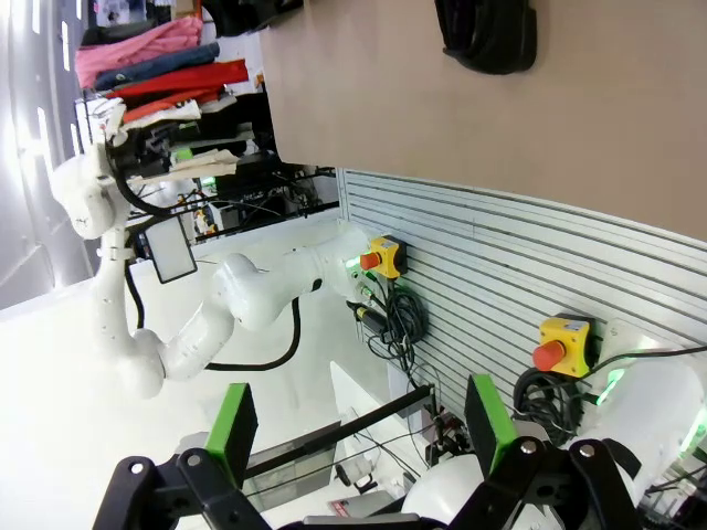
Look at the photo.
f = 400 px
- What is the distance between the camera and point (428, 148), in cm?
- 55.5 centimetres
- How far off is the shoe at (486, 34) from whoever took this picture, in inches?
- 12.1 inches
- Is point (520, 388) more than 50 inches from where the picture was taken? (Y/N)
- N
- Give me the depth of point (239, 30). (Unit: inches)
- 30.7 inches
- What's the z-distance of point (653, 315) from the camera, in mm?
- 430 millimetres
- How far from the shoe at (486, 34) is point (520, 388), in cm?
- 59.1 centimetres
